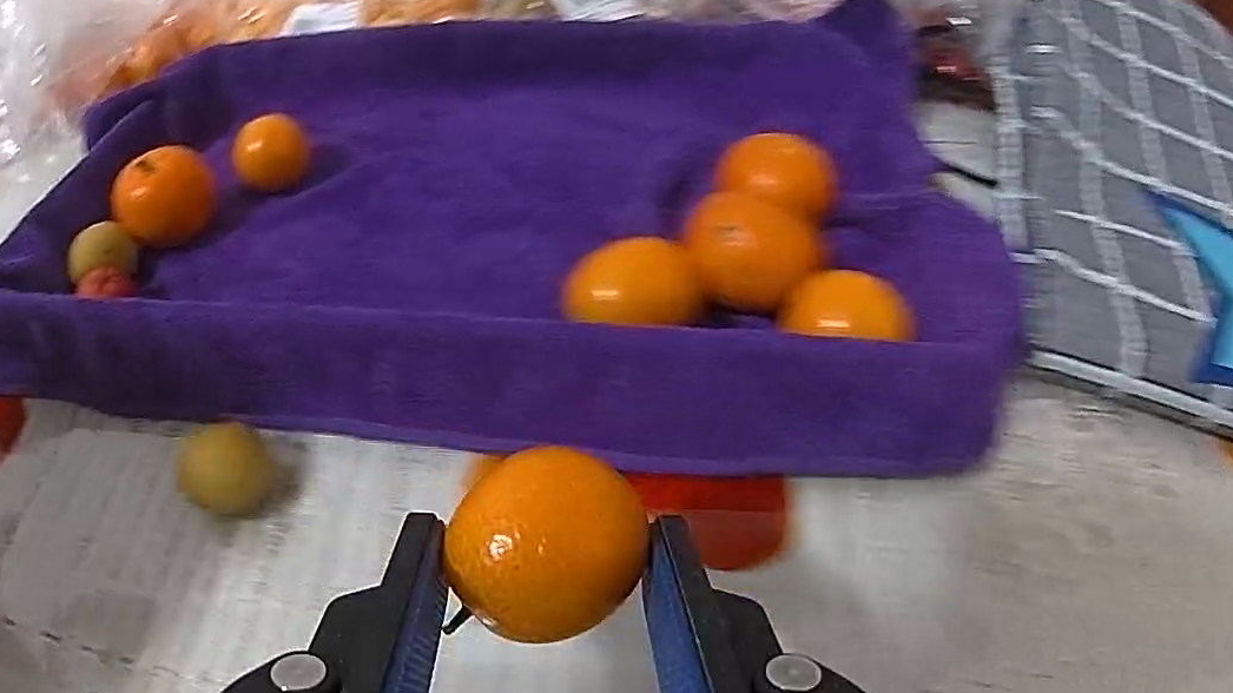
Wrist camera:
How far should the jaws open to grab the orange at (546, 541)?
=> 3.3 centimeters
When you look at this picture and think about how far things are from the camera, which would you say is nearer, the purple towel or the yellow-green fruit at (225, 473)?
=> The yellow-green fruit
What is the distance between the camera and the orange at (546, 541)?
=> 10.9 centimeters
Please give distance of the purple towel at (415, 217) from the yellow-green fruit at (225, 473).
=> 12.6 centimeters
